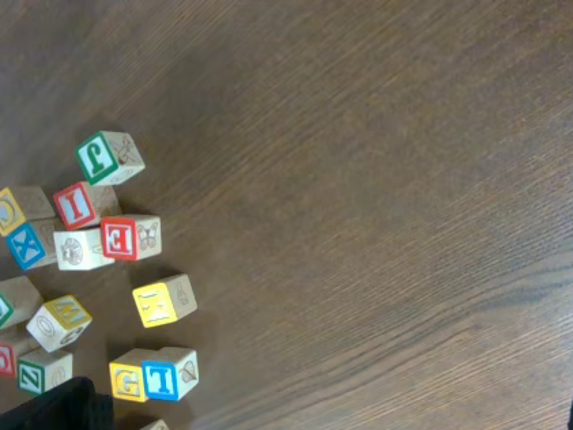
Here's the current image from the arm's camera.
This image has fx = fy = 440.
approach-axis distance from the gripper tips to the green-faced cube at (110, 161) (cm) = 24
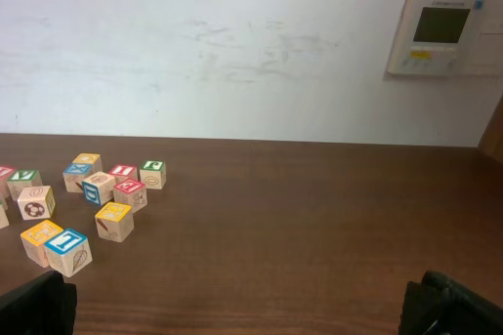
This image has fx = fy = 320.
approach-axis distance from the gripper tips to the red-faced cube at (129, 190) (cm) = 28
